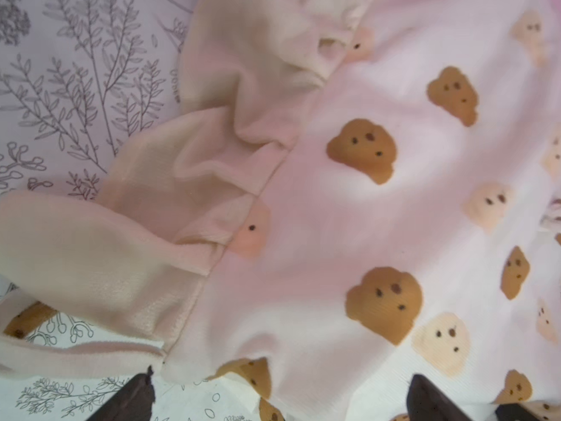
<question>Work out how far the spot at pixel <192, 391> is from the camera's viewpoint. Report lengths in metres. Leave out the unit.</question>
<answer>0.197</answer>
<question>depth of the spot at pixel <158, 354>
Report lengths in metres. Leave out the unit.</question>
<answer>0.135</answer>
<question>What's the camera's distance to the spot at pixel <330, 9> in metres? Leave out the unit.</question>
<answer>0.171</answer>
